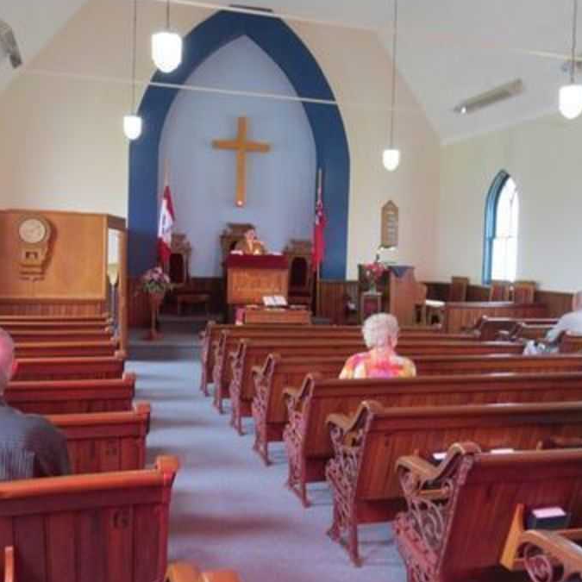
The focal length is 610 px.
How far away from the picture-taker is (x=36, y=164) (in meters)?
9.36

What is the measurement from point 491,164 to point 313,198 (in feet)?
10.2

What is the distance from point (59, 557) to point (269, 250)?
9530 millimetres

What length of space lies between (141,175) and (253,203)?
6.93 ft

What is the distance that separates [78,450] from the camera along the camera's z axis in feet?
7.65

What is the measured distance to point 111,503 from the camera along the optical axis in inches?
63.3

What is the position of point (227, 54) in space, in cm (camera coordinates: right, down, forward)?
(-111, -410, 1053)

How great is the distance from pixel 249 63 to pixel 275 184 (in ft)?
7.05

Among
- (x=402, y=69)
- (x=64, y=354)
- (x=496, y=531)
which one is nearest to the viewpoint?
(x=496, y=531)

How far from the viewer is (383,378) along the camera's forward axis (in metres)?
3.18

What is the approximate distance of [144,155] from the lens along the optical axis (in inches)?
387

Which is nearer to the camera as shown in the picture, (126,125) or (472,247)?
(126,125)

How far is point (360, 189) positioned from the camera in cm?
1107

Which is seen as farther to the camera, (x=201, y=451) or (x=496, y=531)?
(x=201, y=451)

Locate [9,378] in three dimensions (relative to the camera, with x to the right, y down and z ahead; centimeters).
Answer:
(-85, 26, 182)

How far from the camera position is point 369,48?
10.8 m

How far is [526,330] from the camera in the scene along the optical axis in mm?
6574

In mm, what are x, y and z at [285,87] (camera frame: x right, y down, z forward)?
(-94, -3606, 10798)

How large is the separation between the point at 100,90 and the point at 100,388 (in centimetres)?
785

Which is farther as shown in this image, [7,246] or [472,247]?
[472,247]

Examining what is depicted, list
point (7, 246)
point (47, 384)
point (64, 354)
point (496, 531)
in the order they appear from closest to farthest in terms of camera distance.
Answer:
point (496, 531) → point (47, 384) → point (64, 354) → point (7, 246)

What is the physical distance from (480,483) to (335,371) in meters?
2.16

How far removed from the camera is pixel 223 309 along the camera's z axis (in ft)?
33.8
